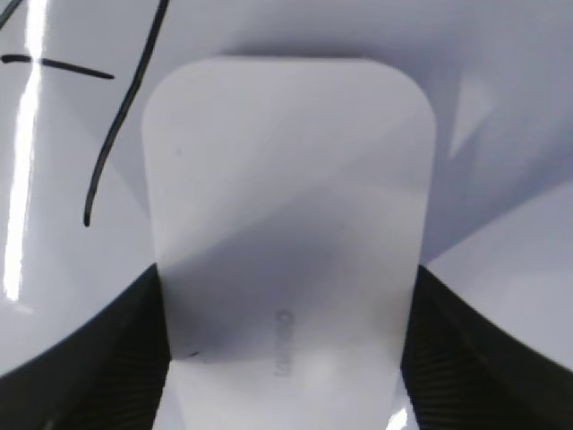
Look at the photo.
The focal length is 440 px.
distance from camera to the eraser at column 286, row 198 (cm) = 9.8
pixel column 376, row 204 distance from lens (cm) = 9.8
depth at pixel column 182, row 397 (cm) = 12.0
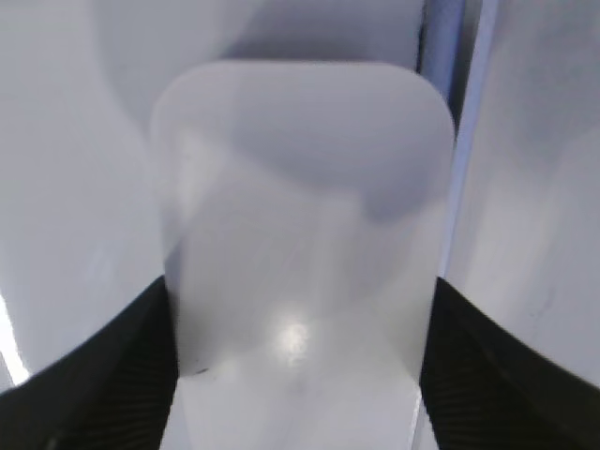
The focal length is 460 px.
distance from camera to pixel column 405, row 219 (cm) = 9.7
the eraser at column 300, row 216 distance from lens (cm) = 9.7
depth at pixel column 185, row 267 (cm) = 10.2
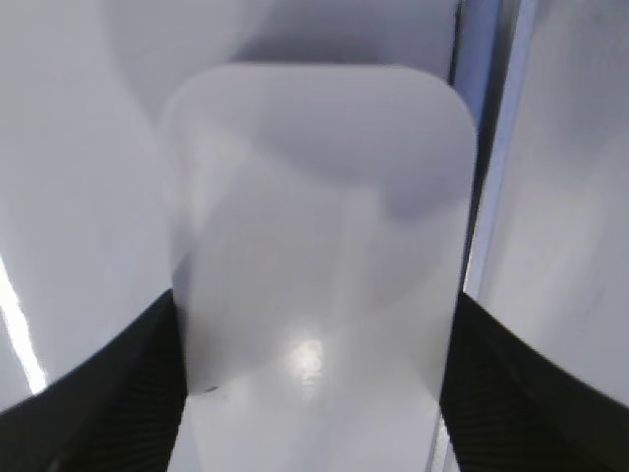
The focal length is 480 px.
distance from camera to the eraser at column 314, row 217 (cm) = 9.7
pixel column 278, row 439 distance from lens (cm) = 11.7
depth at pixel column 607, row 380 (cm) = 21.6
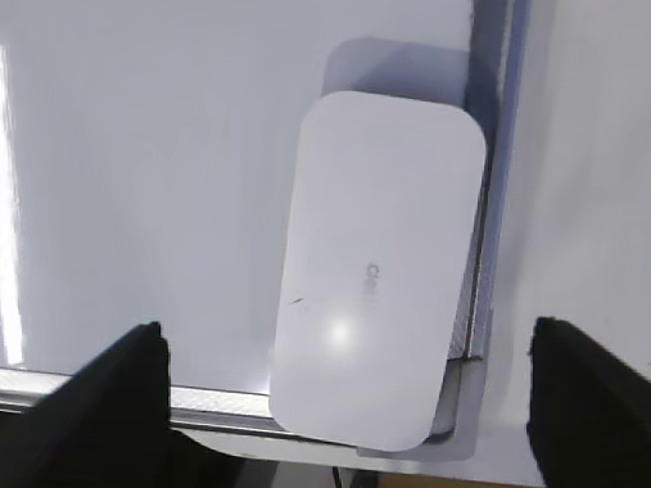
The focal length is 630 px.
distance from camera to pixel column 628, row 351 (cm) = 25.7
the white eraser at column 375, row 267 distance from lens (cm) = 22.2
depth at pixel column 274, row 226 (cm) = 25.7
